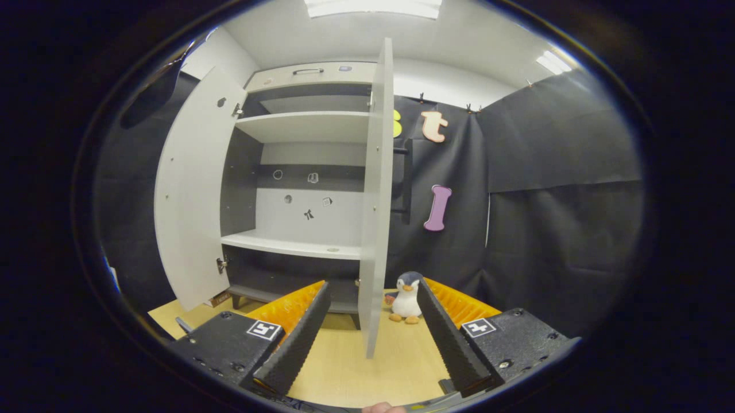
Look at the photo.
[INFO] depth reading for the surface at column 457, row 123 (inches): 39.2
[INFO] the toy penguin at column 406, row 297 z-depth (inches): 27.0
[INFO] the surface at column 325, row 138 vs the surface at column 324, row 125 nearer: surface at column 324, row 125
[INFO] the surface at column 269, row 337 distance to camera (inches): 2.2
